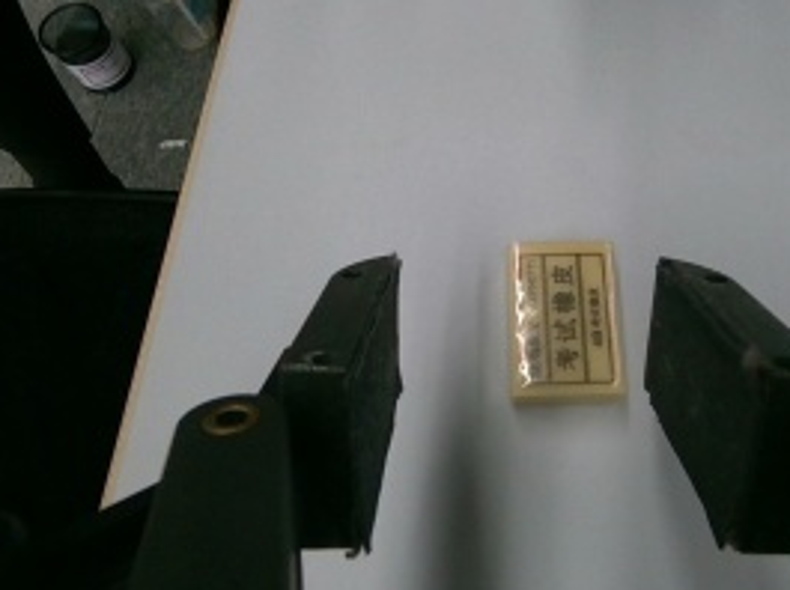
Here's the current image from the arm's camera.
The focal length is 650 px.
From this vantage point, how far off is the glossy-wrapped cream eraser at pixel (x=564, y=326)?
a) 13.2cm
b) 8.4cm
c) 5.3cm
a
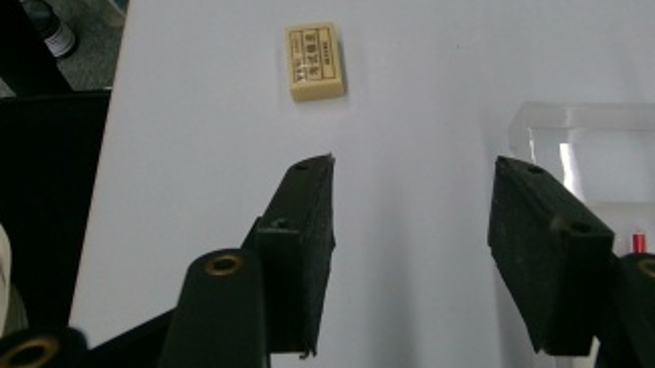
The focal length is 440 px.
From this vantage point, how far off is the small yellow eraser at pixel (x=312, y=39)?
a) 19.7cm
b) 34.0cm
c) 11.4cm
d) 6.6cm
a
